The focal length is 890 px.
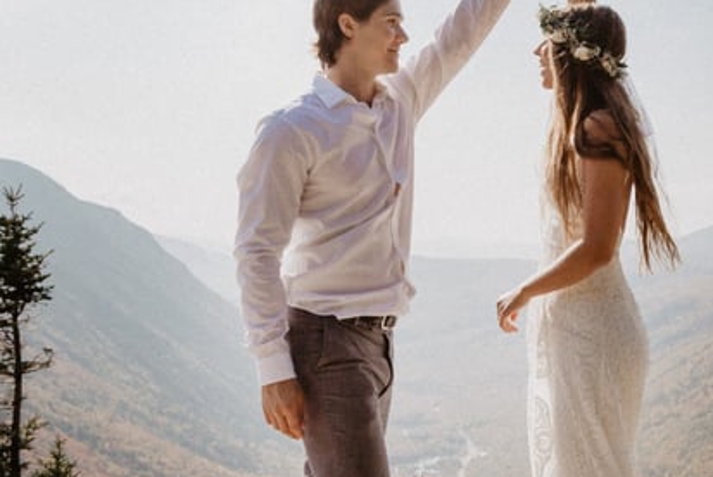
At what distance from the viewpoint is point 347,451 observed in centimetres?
307

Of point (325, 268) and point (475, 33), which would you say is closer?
point (325, 268)

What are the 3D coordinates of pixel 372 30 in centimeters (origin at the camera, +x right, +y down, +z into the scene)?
(7, -78, 329)

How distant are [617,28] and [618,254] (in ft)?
2.93

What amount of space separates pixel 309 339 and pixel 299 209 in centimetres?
45

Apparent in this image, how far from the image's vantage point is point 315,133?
10.3ft

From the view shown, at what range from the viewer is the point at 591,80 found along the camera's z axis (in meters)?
3.33

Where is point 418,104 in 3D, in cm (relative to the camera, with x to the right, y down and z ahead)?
(27, -57, 375)

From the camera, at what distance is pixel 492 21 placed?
3.91 metres

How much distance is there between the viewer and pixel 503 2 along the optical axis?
12.7ft

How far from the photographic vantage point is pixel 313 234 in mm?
3203

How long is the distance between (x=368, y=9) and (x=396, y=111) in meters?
0.41

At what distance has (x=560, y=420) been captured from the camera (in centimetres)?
343

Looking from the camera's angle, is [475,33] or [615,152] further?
[475,33]

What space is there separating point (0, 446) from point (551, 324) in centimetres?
1985

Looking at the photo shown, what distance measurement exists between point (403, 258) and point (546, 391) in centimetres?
80

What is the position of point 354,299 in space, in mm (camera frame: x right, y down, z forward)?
(10, 207, 3149)

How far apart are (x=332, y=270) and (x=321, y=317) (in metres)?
0.16

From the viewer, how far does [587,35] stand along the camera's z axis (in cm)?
333

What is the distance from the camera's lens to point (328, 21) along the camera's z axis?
11.0ft
